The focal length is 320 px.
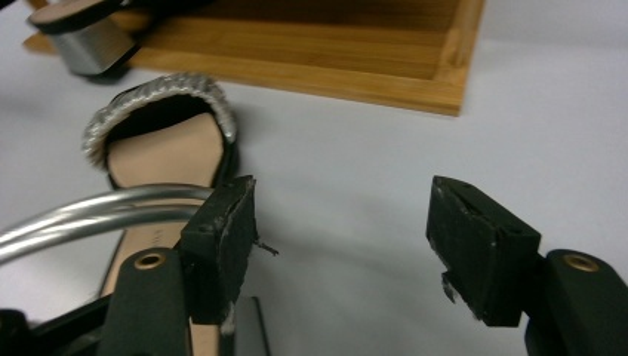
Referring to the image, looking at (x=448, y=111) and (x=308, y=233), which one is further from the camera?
(x=448, y=111)

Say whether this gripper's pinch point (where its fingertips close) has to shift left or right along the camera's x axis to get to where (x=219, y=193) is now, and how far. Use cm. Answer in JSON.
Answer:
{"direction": "left", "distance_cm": 3.4}

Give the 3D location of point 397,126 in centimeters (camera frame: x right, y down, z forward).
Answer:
(5.4, -3.3, 20.7)

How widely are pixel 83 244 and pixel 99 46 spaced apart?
18.1cm

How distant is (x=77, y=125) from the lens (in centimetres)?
26.4

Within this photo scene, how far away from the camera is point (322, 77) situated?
232mm

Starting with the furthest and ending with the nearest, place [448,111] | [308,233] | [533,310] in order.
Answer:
1. [448,111]
2. [308,233]
3. [533,310]

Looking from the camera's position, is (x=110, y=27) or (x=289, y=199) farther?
(x=110, y=27)

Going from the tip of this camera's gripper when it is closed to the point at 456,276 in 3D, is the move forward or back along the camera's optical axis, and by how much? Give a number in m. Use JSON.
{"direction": "back", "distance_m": 0.032}

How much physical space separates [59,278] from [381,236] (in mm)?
186

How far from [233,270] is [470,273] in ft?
0.183

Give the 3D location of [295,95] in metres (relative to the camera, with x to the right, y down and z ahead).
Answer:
(-0.013, -0.061, 0.240)

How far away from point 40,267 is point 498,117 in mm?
293

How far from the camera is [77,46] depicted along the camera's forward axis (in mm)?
266

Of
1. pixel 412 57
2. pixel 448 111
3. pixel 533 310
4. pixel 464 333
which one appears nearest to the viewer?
pixel 533 310

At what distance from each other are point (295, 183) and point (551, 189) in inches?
5.46

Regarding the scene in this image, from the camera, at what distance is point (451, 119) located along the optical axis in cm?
20.4

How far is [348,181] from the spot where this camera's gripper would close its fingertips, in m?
0.079

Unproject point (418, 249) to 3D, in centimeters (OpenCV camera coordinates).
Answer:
(5.3, 3.6, 16.1)

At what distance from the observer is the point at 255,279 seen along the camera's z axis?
0.166 m

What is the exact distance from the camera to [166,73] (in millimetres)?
285

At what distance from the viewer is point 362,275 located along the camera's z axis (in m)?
0.159

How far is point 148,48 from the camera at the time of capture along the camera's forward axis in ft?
0.992

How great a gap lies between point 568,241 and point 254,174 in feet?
0.559

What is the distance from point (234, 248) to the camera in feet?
0.257

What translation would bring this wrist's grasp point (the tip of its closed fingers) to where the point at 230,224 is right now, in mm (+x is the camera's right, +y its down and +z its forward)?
(-28, 4, -37)

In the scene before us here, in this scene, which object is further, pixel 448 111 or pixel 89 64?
pixel 89 64
